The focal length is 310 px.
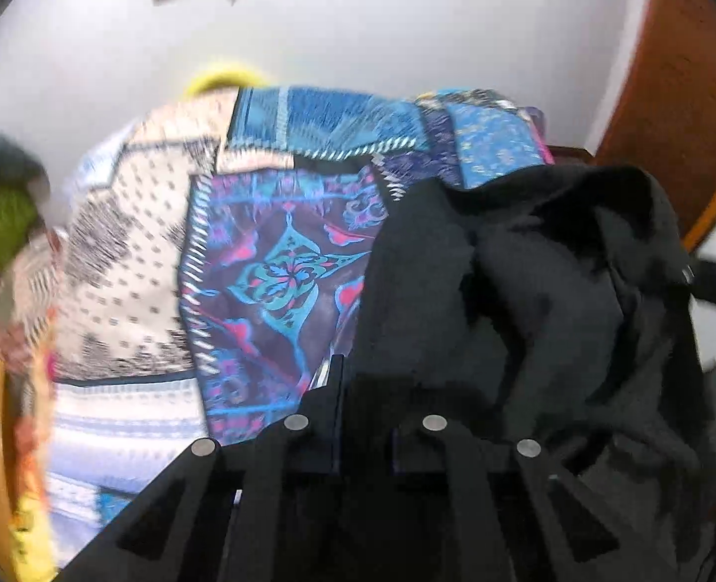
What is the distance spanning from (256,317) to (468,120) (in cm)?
38.9

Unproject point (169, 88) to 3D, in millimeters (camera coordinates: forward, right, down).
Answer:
(715, -646, -681)

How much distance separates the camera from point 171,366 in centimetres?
21.5

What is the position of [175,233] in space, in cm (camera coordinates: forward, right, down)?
(24.8, -17.2, -5.3)

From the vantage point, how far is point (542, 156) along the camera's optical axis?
42.0 centimetres

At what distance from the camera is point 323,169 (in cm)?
31.4

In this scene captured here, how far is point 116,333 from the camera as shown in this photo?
0.668ft

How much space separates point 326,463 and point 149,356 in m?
0.222

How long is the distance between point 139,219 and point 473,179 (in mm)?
391

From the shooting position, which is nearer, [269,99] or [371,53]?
[269,99]

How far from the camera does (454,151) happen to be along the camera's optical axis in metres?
0.357

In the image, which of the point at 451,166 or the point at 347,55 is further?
the point at 347,55

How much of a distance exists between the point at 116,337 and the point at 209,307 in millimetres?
100

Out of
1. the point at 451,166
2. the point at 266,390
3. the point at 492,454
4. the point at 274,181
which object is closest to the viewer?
the point at 492,454

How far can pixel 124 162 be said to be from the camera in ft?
0.795

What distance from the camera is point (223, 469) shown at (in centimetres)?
6.3

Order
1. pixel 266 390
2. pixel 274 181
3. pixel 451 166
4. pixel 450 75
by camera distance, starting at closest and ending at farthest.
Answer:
pixel 266 390
pixel 274 181
pixel 451 166
pixel 450 75

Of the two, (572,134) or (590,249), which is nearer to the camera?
(590,249)

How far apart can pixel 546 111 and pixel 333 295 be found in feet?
5.662

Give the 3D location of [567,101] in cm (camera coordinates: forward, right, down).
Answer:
(114.7, 115.2, -104.8)

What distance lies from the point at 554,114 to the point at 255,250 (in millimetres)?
1782

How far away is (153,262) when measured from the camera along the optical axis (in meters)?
0.227

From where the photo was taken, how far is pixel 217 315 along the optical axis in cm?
22.0
